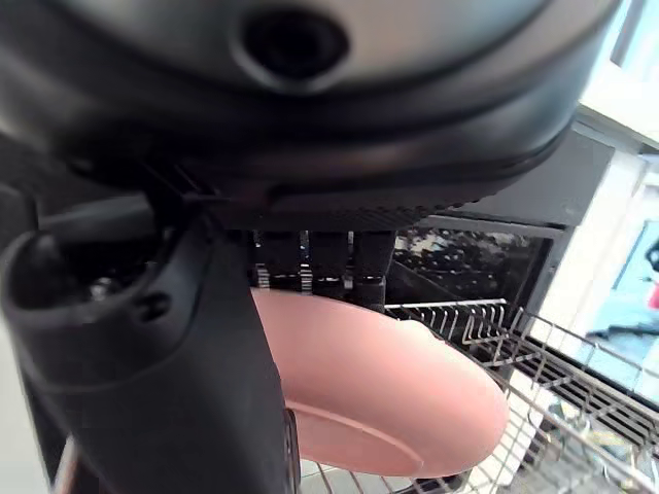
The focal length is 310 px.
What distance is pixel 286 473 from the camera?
0.275 feet

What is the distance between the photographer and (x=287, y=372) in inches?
3.82

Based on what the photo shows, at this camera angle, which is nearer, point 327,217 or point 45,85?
point 45,85

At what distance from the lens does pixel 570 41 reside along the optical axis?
44 mm

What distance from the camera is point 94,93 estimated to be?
0.144 feet

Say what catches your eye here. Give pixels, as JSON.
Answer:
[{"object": "plate", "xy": [381, 391]}]

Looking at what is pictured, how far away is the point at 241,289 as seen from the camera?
0.065 metres

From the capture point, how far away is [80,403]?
0.048 m

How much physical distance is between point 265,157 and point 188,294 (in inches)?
1.04

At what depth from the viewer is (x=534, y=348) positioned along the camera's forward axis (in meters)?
0.482

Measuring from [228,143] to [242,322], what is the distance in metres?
0.035

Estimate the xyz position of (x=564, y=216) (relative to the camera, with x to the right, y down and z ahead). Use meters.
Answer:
(0.339, -0.060, 0.445)

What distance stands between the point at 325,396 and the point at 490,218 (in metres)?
0.376

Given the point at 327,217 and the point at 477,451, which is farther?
the point at 477,451

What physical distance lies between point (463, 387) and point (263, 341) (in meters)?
0.080

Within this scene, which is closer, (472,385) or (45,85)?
(45,85)

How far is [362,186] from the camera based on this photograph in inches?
2.44

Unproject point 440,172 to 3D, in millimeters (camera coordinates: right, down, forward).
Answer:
(22, -17, 61)
